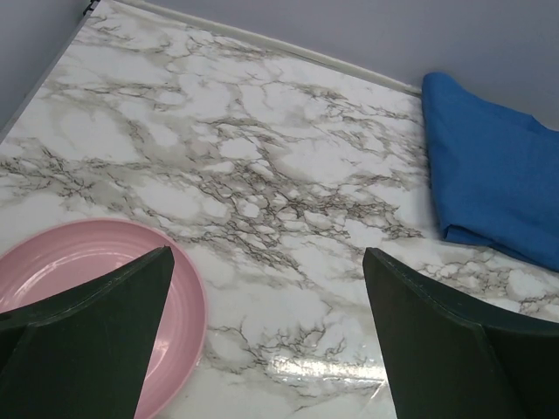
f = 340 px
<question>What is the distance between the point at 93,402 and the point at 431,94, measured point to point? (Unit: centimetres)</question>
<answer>My estimate is 68.3 centimetres.</answer>
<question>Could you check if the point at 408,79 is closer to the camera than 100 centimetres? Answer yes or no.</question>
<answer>yes</answer>
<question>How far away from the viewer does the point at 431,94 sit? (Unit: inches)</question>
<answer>Roughly 24.6 inches from the viewpoint.</answer>
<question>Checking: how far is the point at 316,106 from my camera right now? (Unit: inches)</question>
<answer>22.5 inches.</answer>
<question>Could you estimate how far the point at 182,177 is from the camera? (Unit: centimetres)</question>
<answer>Roughly 42.6 centimetres.</answer>
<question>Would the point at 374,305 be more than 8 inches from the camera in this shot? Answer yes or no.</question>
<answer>no</answer>
